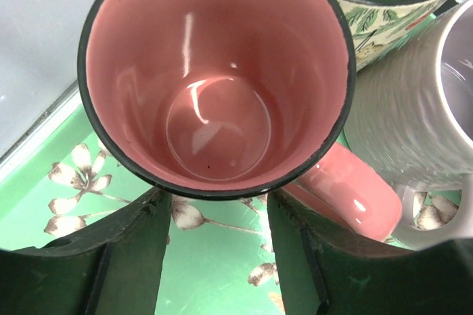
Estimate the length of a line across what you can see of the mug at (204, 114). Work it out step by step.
Actual size ≈ 7.6 cm
Edge pixels: (87, 114), (346, 114)
Size in pixels = 346 - 87 = 259 px
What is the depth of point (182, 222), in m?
0.201
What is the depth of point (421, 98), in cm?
13.1
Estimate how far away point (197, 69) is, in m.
0.137
